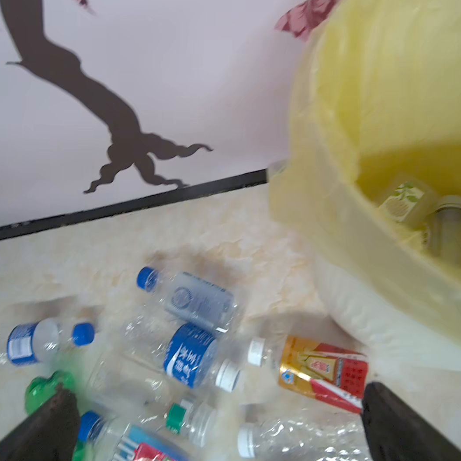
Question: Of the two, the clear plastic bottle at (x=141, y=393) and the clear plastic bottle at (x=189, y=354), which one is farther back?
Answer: The clear plastic bottle at (x=141, y=393).

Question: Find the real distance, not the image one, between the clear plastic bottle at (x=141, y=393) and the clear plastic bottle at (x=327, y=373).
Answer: 252 millimetres.

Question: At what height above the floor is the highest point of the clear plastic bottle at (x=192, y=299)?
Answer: 59 millimetres.

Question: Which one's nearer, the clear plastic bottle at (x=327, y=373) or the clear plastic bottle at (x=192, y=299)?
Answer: The clear plastic bottle at (x=327, y=373).

